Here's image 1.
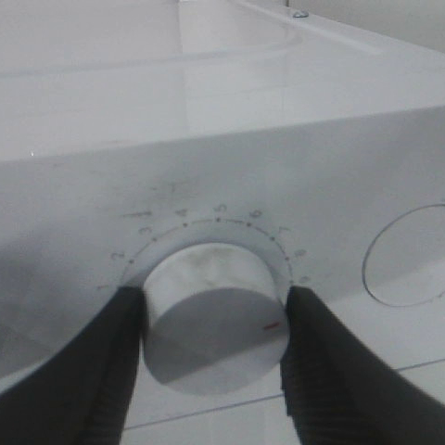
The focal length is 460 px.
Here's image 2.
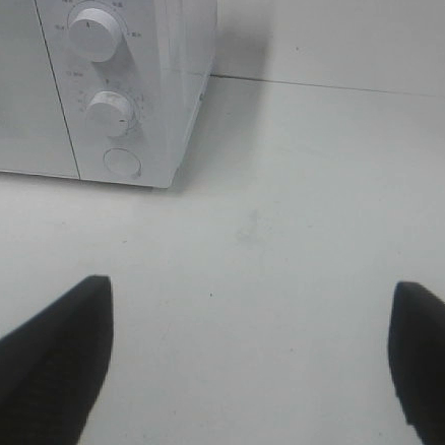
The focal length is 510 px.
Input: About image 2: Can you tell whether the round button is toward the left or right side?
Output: Left
